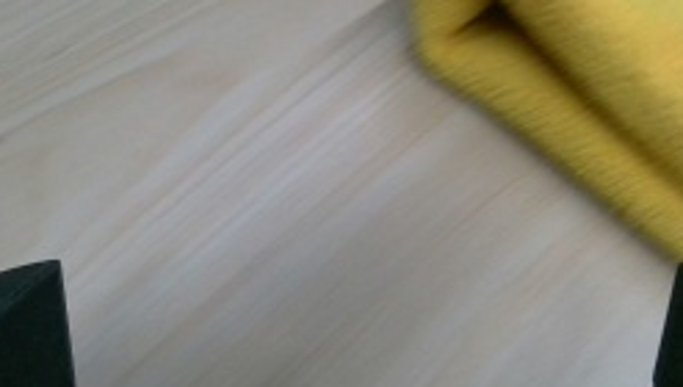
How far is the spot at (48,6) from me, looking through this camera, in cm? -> Approximately 18.2 cm
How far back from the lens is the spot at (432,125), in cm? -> Approximately 16.8 cm
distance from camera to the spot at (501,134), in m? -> Approximately 0.168 m
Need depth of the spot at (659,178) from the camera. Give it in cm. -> Approximately 14.7 cm
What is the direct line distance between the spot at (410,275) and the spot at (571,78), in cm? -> Approximately 6.4 cm
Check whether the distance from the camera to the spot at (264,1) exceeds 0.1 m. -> Yes
